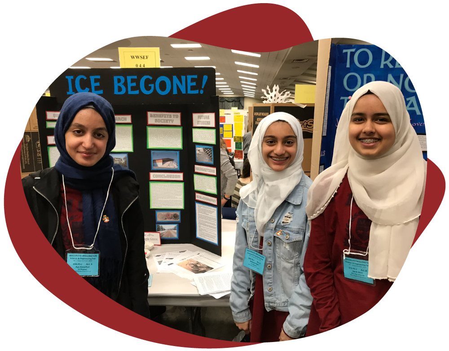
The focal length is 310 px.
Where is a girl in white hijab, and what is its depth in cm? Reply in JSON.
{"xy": [363, 207], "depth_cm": 82.6}
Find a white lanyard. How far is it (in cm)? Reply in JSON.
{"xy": [100, 217], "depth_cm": 98.5}
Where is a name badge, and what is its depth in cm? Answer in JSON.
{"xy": [84, 262], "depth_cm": 96.6}
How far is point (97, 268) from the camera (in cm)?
97.1
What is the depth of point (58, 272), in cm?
89.9
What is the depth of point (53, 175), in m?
0.953
